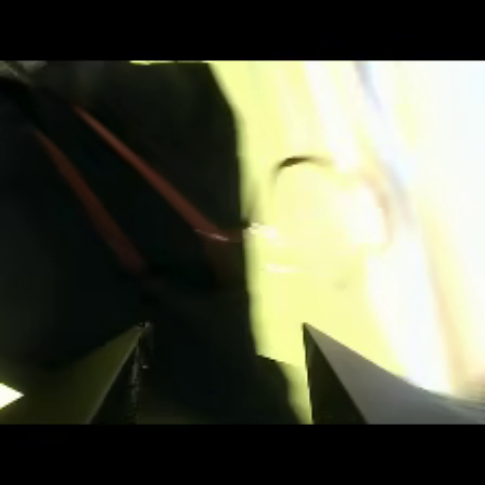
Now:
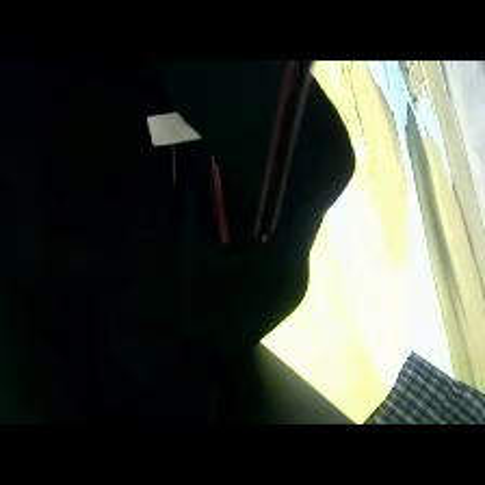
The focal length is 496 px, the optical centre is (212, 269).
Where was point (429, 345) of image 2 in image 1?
[411, 358]
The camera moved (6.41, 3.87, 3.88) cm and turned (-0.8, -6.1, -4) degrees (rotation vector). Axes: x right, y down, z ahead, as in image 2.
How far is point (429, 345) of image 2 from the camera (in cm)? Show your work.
Same point in image 1: (411, 358)
Lens distortion: small
With the camera's turn undone = (411, 358) rotated by (0.8, 6.1, 4) degrees = (468, 371)
Disparity in x = 468 - 429 = 39 px
Pixels from centre = 468 - 212 = 256 px
Depth = (focal length * move right - pixels from centre * move ahead) / disparity = (496 * 6.41 - 256 * 3.88) / 39 = (3179.36 - 993.28) / 39 = 2186.08 / 39 = 56.1 cm
